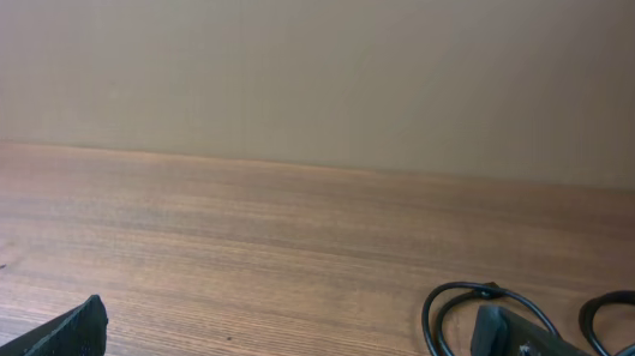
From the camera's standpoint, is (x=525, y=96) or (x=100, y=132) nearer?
(x=525, y=96)

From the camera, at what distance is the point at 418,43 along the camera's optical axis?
1.829 ft

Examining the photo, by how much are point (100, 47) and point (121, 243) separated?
37.1cm

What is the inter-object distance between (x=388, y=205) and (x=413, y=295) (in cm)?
17.4

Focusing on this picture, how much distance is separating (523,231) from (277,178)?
1.111 feet

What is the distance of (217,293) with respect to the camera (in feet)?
1.196

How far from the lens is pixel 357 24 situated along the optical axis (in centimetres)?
55.6

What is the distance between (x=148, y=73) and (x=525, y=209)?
1.977ft

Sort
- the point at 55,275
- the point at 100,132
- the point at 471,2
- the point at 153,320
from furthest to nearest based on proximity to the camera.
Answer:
the point at 100,132 > the point at 471,2 > the point at 55,275 > the point at 153,320

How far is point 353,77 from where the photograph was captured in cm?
58.7

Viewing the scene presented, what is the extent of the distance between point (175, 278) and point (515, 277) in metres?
0.344

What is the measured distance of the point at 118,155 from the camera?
661 mm

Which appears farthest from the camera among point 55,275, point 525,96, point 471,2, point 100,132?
point 100,132

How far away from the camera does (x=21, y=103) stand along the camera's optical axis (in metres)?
0.678

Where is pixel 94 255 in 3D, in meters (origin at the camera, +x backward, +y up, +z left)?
(-0.405, -0.084, 0.241)

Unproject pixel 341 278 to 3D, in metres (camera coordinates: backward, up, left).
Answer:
(-0.391, -0.101, -0.024)

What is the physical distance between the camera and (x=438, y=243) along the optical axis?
1.488 ft

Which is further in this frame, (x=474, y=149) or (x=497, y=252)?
(x=474, y=149)

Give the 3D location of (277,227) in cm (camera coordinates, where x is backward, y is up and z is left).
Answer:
(-47.1, -6.0, 4.9)

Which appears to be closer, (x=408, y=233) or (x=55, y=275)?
(x=55, y=275)

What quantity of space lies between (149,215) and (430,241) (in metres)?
0.347

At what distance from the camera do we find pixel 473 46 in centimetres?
55.0

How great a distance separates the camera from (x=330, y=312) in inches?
13.75
